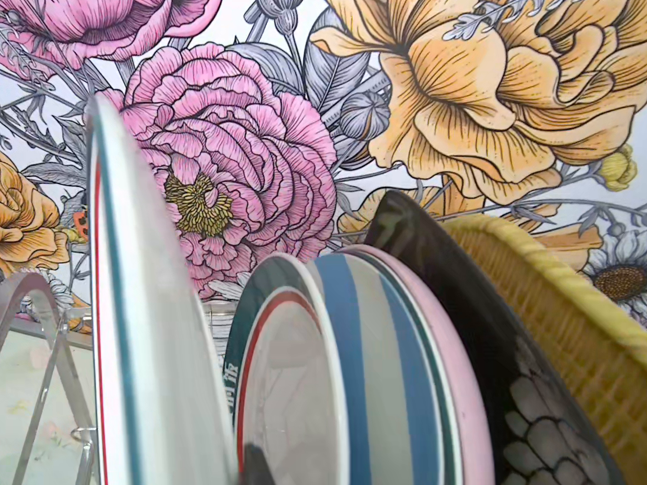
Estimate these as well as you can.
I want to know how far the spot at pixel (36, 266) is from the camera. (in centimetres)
I'd say 56.4cm.
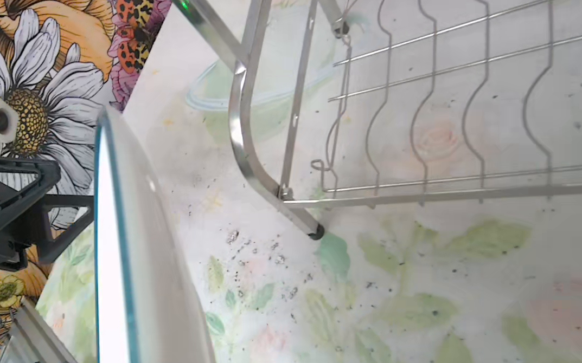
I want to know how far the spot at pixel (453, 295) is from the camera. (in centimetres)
I'd say 29.9cm.
